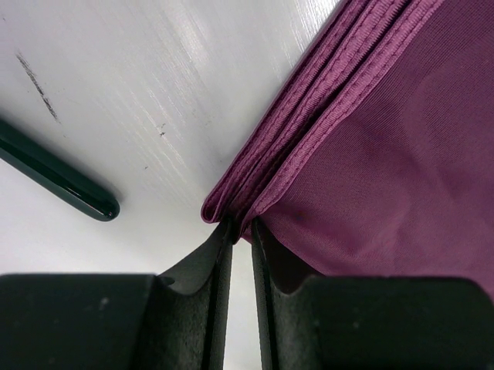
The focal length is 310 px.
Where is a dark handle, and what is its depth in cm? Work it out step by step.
Pixel: (58, 177)
Edge pixels: (45, 187), (63, 161)
Apparent size = √((63 - 45)² + (187 - 161)²) = 32 px
Real size ≈ 1.4 cm
Depth = focal length · real size / apparent size = 310 · 1.4 / 32 = 13.6 cm
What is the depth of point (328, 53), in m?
0.098
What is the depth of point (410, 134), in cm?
11.8
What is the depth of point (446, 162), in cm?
12.7
